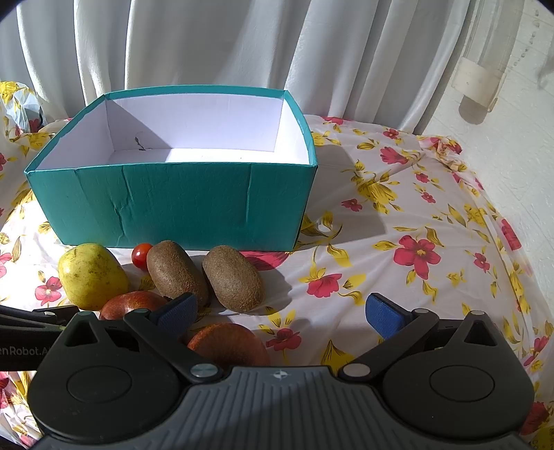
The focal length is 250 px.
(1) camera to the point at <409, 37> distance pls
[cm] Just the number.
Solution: 41.3
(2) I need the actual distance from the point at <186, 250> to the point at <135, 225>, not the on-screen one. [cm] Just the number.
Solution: 6.0
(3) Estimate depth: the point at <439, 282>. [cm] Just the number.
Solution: 28.1
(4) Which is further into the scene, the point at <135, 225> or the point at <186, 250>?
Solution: point at <186, 250>
